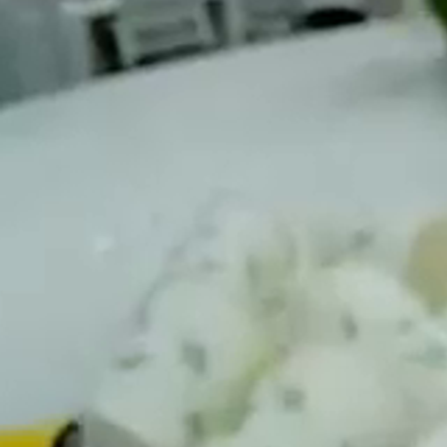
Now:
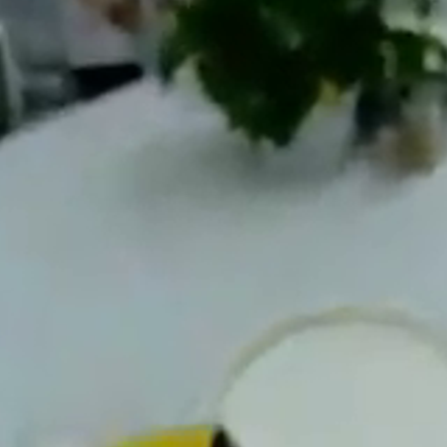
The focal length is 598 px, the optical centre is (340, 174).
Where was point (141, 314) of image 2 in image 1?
[344, 172]
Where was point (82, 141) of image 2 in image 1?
[303, 58]
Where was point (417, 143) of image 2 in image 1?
out of view
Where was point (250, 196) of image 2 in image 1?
out of view
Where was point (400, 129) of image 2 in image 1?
out of view
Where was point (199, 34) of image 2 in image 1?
out of view
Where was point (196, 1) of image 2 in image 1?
out of view
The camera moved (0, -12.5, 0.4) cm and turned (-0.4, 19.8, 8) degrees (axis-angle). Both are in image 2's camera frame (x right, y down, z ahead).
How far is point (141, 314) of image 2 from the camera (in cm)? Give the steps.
Match in image 1: (344, 172)
Lens distortion: too large to triangulate
Depth ~ 53.2 cm
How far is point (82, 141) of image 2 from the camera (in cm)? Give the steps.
Match in image 1: (303, 58)
Lens distortion: too large to triangulate
Depth ~ 99.4 cm
